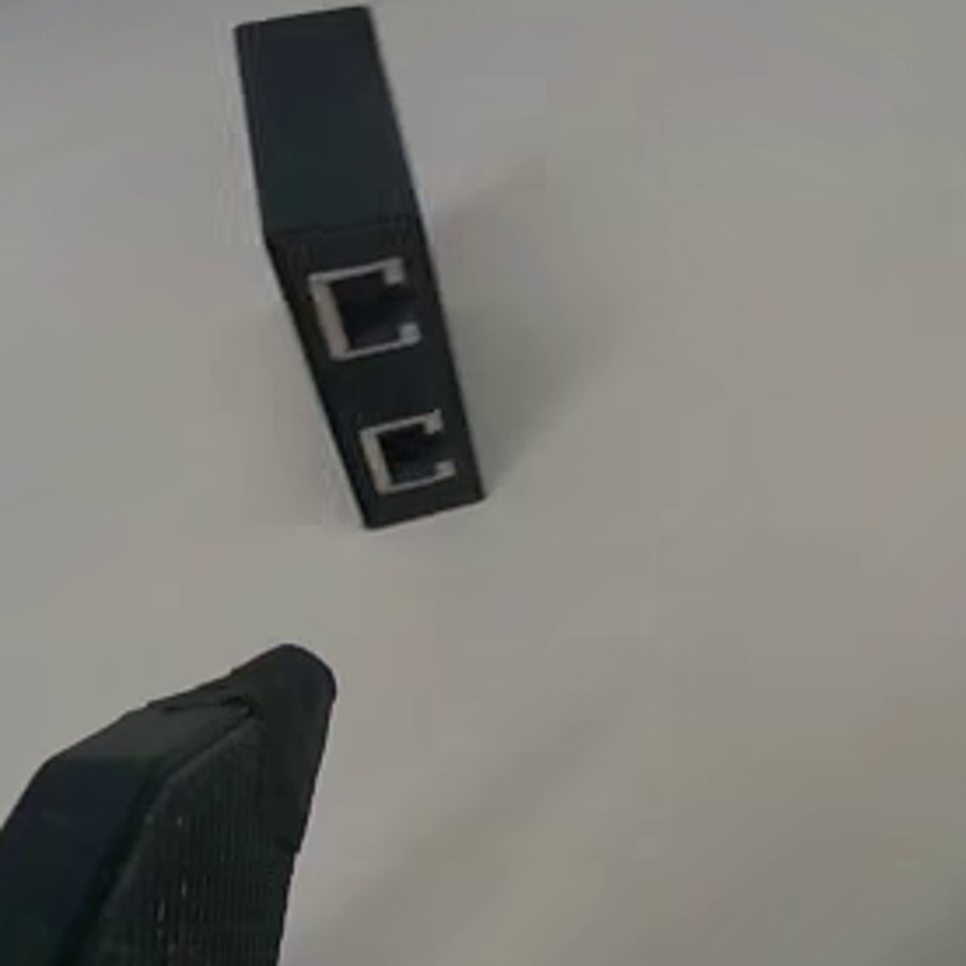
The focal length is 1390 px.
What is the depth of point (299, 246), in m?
0.162
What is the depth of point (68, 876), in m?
0.066
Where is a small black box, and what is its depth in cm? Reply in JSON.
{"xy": [344, 229], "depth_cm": 16.1}
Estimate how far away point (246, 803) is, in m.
0.085
